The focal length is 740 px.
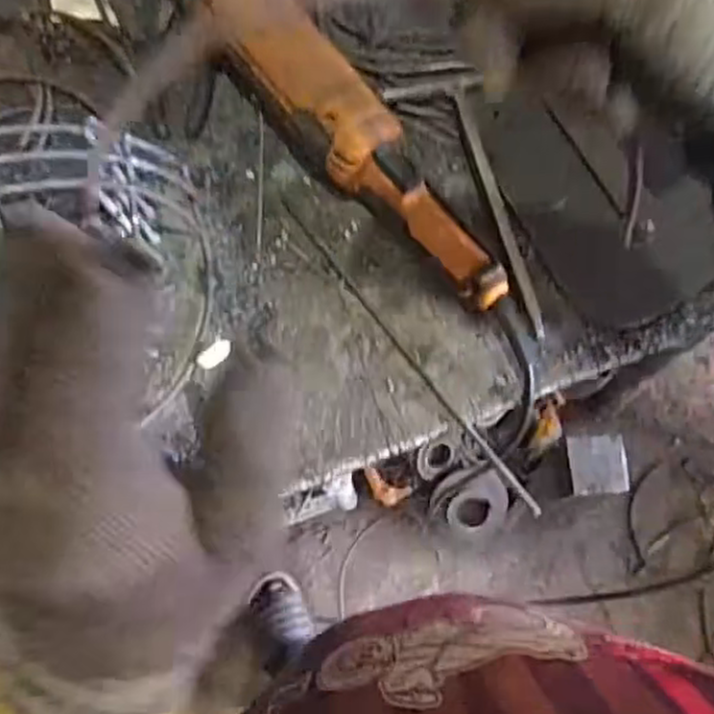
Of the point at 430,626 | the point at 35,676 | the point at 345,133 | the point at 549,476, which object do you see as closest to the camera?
the point at 35,676

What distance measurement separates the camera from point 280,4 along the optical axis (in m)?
0.53

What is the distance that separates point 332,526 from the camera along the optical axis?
4.292 ft

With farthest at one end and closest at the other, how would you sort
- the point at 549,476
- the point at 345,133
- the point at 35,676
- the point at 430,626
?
the point at 549,476 → the point at 345,133 → the point at 430,626 → the point at 35,676

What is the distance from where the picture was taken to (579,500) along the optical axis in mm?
1300

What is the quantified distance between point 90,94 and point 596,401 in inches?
41.02

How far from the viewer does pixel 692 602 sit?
1.24 metres

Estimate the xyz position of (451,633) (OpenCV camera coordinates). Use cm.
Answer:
(4.8, 13.6, 36.2)

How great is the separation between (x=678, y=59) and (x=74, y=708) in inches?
10.99

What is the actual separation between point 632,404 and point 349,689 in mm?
1101

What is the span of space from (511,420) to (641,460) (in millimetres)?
260

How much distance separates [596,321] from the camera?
0.51 metres

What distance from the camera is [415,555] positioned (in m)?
1.29

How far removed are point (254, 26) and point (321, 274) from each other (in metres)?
0.18

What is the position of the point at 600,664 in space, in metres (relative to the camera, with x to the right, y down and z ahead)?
(0.116, 0.145, 0.343)

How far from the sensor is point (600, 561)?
4.207 ft

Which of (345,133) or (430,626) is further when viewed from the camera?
(345,133)

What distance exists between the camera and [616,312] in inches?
19.81

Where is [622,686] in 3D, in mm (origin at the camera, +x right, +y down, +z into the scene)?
(120, 147, 324)

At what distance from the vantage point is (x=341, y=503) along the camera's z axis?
1254mm

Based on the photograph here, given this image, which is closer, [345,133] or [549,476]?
[345,133]

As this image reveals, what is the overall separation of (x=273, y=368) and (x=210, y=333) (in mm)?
313
